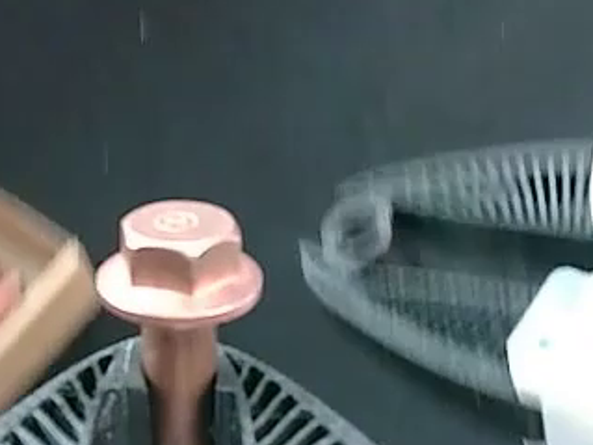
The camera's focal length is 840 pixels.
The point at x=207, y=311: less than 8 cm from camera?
no
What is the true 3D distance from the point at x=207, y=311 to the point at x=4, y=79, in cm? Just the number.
44.7
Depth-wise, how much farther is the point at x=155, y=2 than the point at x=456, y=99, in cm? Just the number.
7.9
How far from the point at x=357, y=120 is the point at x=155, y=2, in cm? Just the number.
17.2
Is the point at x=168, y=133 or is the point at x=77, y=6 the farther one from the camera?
point at x=77, y=6
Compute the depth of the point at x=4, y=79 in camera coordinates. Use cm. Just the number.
51.1
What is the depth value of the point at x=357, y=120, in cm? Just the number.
46.0
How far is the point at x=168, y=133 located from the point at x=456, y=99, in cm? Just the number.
16.0
